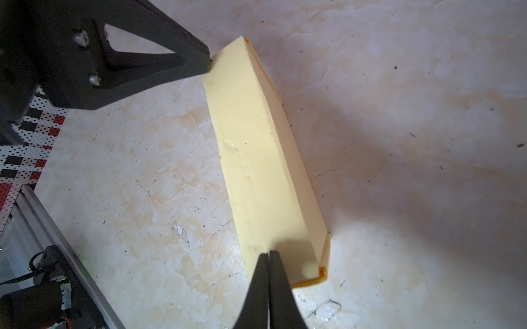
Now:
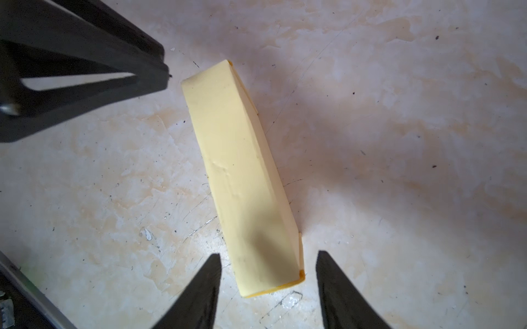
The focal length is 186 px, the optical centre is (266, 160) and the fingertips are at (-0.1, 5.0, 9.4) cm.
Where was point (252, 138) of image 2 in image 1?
[266, 114]
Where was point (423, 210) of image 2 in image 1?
[506, 203]
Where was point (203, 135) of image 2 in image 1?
[217, 114]
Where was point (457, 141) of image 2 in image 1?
out of view
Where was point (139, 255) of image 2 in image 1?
[171, 249]
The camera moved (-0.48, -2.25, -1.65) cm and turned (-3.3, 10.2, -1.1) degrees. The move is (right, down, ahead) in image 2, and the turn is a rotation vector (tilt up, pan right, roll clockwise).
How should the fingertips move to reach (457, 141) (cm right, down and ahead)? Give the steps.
Same point in image 1: out of view, so can't triangulate
Depth by eye ~ 19.0 cm
Right of the camera ~ 19.7 cm
Down from the camera ~ -1.9 cm
From the fingertips = (right, down, depth) - fingertips = (19.7, -1.9, 19.0) - (-0.1, 5.0, 9.4) = (19.8, -6.9, 9.6) cm
Is that point where the fingertips would close? no
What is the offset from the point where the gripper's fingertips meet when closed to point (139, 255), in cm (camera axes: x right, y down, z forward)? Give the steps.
Same point in image 1: (171, 249)
Lens distortion: small
Corrected for the turn = (171, 249) rotated by (3.3, -10.2, 1.1) degrees = (126, 243)
Shift in x = 126 - 139 = -13 px
Pixels from centre = 126 - 266 = -140 px
Depth = (focal length * move right - pixels from centre * move ahead) / shift = (186 * (-0.48) - (-140) * (-1.65)) / (-13) = (-89.28 - 231) / (-13) = -320.28 / (-13) = 24.6 cm
Right of the camera ~ -17.0 cm
Down from the camera ~ 11.9 cm
From the fingertips = (right, down, depth) - fingertips = (-17.0, 11.9, 24.6) - (-0.1, 5.0, 9.4) = (-16.9, 6.9, 15.2) cm
Is that point where the fingertips would close? no
